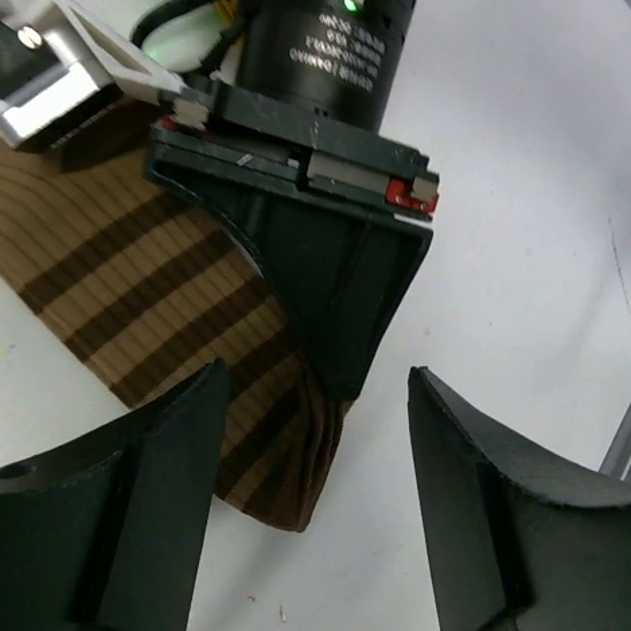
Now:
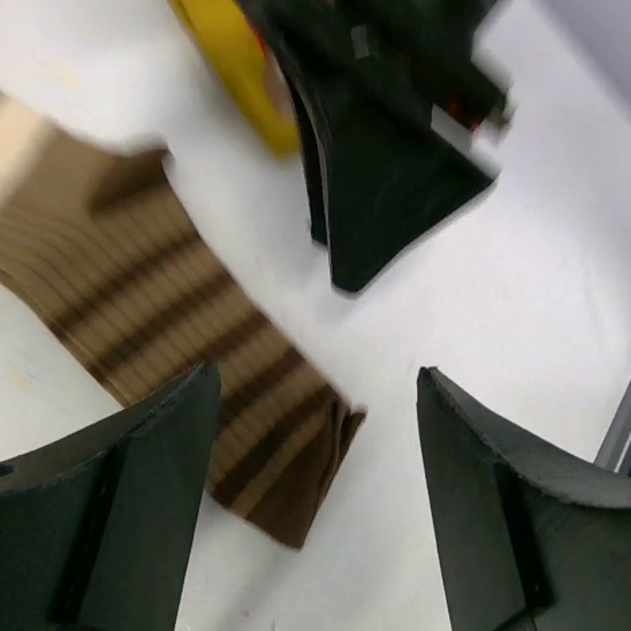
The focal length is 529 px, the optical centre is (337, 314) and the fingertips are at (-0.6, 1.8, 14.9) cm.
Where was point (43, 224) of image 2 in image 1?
[9, 176]
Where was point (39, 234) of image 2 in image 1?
[5, 190]
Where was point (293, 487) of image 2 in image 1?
[293, 473]
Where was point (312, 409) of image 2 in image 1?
[313, 391]
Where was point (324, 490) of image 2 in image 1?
[324, 474]
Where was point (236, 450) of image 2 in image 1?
[233, 434]
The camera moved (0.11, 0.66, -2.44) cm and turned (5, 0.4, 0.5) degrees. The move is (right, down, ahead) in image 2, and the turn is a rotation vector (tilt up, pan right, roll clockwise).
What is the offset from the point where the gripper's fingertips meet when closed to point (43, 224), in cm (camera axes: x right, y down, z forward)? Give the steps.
Same point in image 1: (9, 176)
Lens distortion: small
With the camera's turn undone = (9, 176) rotated by (-5, -0.4, -0.5) degrees = (9, 227)
Disparity in x = 9 - 43 = -34 px
Pixels from centre = 9 - 337 = -328 px
Depth = (focal length * move right - pixels from centre * move ahead) / disparity = (529 * 0.11 - (-328) * (-2.44)) / (-34) = (58.19 - 800.32) / (-34) = -742.13 / (-34) = 21.8 cm
Right of the camera = (x - centre x) * depth / focal length = (43 - 337) * 21.8 / 529 = -12.1 cm
Down from the camera = (y - centre y) * depth / focal length = (224 - 314) * 21.8 / 529 = -3.7 cm
Offset = (right, down, depth) - fingertips = (-12.1, -3.7, 21.8) - (-0.6, 1.8, 14.9) = (-11.5, -5.5, 6.9) cm
Would the fingertips close on that exact spot? no
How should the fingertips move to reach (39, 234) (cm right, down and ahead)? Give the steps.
Same point in image 1: (5, 190)
Lens distortion: small
With the camera's turn undone = (5, 190) rotated by (-5, -0.4, -0.5) degrees = (4, 240)
Disparity in x = 4 - 39 = -35 px
Pixels from centre = 4 - 337 = -333 px
Depth = (focal length * move right - pixels from centre * move ahead) / disparity = (529 * 0.11 - (-333) * (-2.44)) / (-35) = (58.19 - 812.52) / (-35) = -754.33 / (-35) = 21.6 cm
Right of the camera = (x - centre x) * depth / focal length = (39 - 337) * 21.6 / 529 = -12.2 cm
Down from the camera = (y - centre y) * depth / focal length = (234 - 314) * 21.6 / 529 = -3.3 cm
Offset = (right, down, depth) - fingertips = (-12.2, -3.3, 21.6) - (-0.6, 1.8, 14.9) = (-11.6, -5.1, 6.7) cm
Would the fingertips close on that exact spot? no
